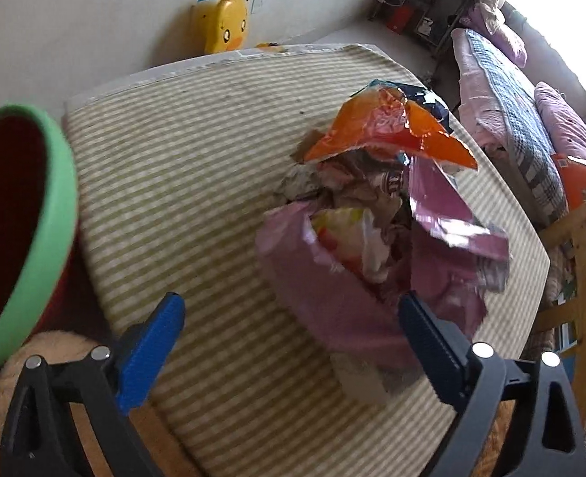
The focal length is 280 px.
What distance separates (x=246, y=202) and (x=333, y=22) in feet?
5.450

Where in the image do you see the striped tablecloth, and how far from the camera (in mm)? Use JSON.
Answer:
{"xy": [187, 187], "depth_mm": 207}

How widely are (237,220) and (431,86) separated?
163.1 centimetres

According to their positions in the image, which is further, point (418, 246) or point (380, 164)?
point (380, 164)

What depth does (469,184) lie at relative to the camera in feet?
1.050

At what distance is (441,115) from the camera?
267mm

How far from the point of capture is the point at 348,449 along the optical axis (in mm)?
157

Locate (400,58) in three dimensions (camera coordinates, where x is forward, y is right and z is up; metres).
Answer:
(1.518, 0.759, 1.240)

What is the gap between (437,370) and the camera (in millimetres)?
76

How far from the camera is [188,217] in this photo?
7.74 inches

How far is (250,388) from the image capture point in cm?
16.1

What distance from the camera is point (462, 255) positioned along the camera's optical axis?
0.386 feet

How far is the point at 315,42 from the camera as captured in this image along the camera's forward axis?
4.053ft

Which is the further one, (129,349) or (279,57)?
(279,57)

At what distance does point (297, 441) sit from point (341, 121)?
22.5 centimetres

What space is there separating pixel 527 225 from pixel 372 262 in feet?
1.376

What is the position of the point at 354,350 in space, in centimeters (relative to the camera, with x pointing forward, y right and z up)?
(13.3, 3.2, -5.9)

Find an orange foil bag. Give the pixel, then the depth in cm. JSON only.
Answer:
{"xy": [388, 129], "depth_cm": 14.5}

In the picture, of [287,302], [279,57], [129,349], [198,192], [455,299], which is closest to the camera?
[129,349]
